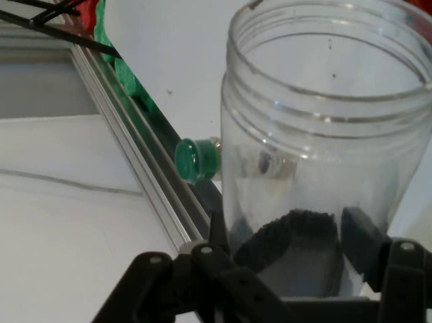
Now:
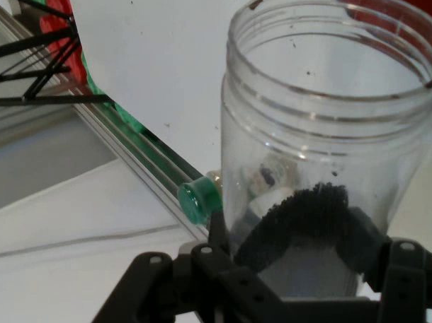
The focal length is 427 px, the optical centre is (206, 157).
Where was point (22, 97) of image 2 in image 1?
[30, 19]
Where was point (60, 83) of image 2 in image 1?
[64, 24]
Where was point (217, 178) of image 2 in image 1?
[218, 145]
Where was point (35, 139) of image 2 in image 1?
[22, 69]
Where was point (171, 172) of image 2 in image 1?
[150, 142]
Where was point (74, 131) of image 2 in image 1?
[63, 74]
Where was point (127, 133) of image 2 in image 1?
[118, 93]
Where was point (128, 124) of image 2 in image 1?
[121, 84]
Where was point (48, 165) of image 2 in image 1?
[28, 97]
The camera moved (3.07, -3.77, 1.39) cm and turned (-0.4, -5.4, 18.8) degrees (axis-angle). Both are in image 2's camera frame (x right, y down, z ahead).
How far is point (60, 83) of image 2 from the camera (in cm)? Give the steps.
Match in image 1: (64, 24)
Lens distortion: small
With the camera's turn undone = (64, 24) rotated by (0.4, 5.4, -18.8) degrees = (72, 70)
Disparity in y = 70 - 83 = -13 px
Pixels from centre = 70 - 157 = -87 px
Depth = (focal length × move down - pixels from centre × move ahead) / disparity = (427 × (-3.77) - (-87) × 1.39) / (-13) = (-1609.79 - (-120.93)) / (-13) = -1488.86 / (-13) = 114.5 cm
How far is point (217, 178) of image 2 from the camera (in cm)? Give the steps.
Match in image 1: (218, 145)
Lens distortion: small
With the camera's turn undone = (218, 145) rotated by (0.4, 5.4, -18.8) degrees = (253, 132)
Disparity in y = 132 - 178 = -46 px
Pixels from centre = 132 - 157 = -25 px
Depth = (focal length × move down - pixels from centre × move ahead) / disparity = (427 × (-3.77) - (-25) × 1.39) / (-46) = (-1609.79 - (-34.75)) / (-46) = -1575.04 / (-46) = 34.2 cm
